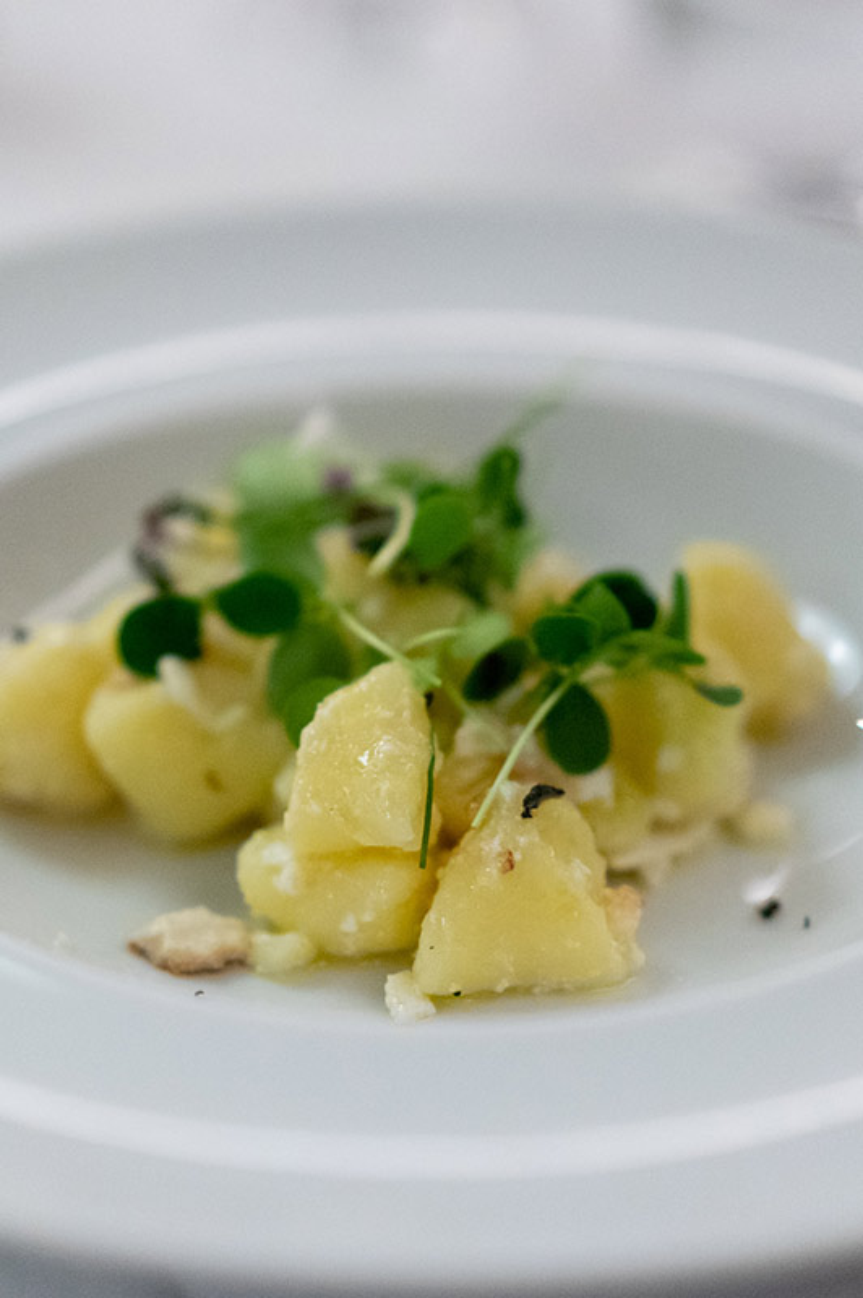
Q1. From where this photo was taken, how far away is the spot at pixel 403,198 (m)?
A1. Maybe 0.382 meters.

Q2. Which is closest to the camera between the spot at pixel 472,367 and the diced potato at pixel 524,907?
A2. Going with the diced potato at pixel 524,907.

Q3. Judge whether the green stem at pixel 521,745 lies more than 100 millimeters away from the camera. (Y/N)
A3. Y.

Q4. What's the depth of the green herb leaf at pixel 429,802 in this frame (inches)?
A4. The depth is 9.9 inches.

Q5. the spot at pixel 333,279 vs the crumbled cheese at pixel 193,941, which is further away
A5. It's the spot at pixel 333,279.

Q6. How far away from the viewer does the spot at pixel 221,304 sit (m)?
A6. Looks like 0.369 meters.

